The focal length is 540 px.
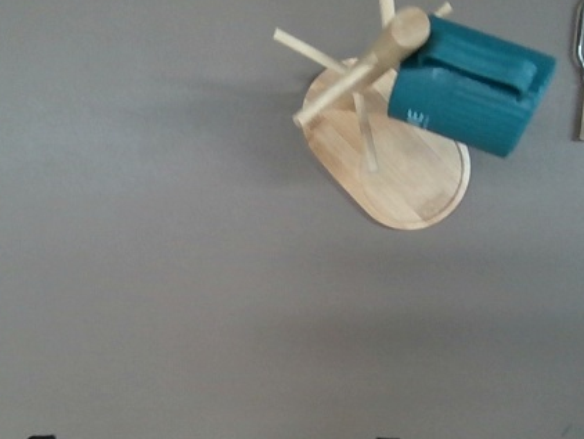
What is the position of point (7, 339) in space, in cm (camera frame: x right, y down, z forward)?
(-35.1, 14.8, 62.4)

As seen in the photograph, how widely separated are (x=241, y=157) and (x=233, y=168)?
0.016 m

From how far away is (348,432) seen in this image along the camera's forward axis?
26.11 inches

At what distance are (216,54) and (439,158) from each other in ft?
0.924

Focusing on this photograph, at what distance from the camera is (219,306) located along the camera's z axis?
0.642 meters

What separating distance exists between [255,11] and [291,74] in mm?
80

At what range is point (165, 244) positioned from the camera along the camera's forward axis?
24.90 inches

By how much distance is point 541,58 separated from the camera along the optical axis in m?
0.379

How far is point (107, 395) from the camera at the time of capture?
63.8 centimetres

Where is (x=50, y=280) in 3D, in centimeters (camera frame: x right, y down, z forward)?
(-29.2, 7.3, 62.4)

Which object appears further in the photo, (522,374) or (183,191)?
(522,374)

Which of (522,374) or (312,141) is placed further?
(522,374)

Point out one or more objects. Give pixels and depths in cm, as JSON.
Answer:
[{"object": "cup", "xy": [473, 83], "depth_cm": 38.6}, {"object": "rack", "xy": [390, 164], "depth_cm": 63.6}]

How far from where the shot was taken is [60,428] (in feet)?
2.085

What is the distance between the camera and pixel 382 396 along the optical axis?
2.177 feet

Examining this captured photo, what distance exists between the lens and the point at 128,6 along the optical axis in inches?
24.19

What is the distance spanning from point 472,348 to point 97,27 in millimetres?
585
